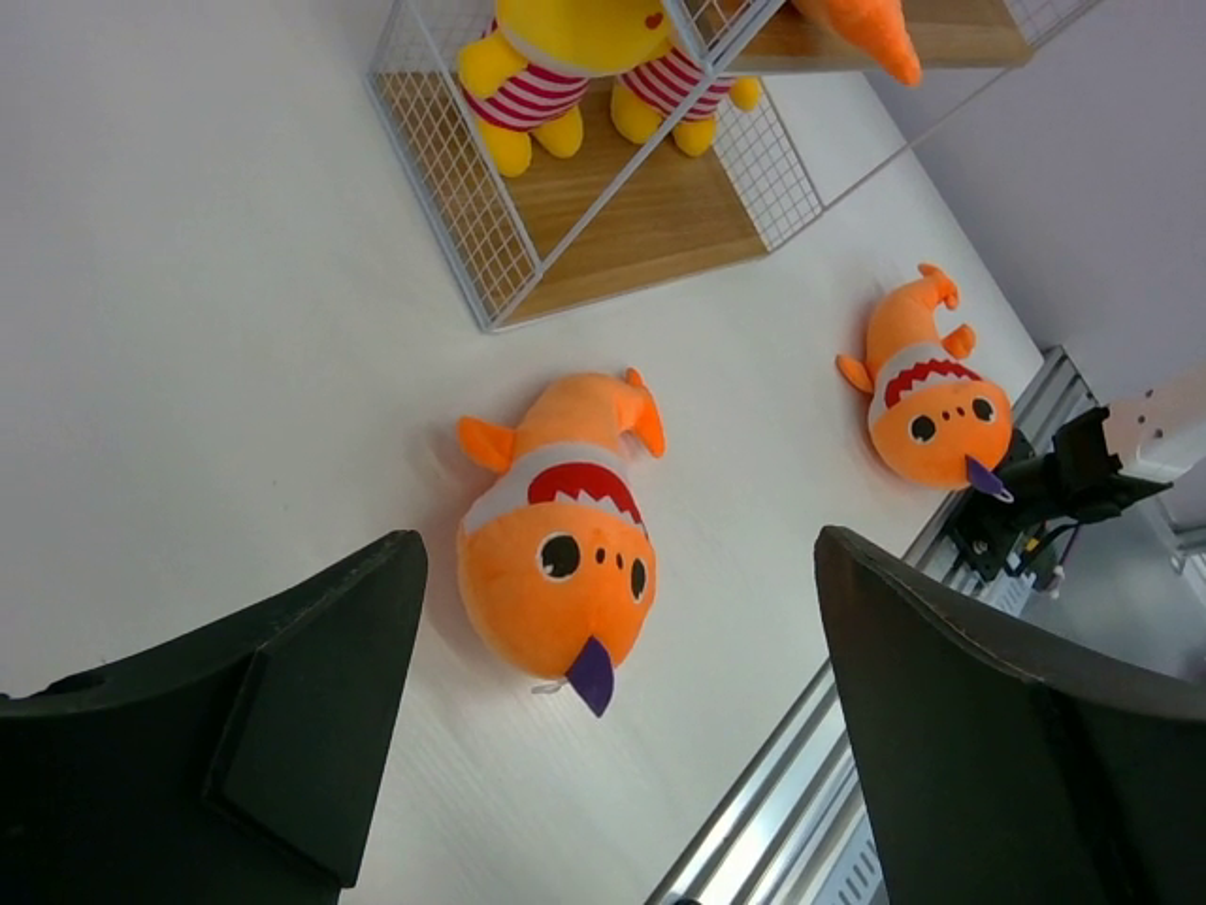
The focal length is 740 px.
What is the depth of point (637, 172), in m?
0.592
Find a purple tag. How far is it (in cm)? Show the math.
Location: (592, 677)
Edges: (578, 654), (611, 695)
Size in the image = √((611 − 578)² + (695 − 654)²) = 53 px
Physical size ≈ 2.5 cm
Distance = focal length × physical size / size in the image = 740 × 2.5 / 53 = 34.9 cm
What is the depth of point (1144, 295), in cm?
83.9
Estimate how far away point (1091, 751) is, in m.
0.060
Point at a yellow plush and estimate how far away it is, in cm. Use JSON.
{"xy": [524, 76], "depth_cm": 45.4}
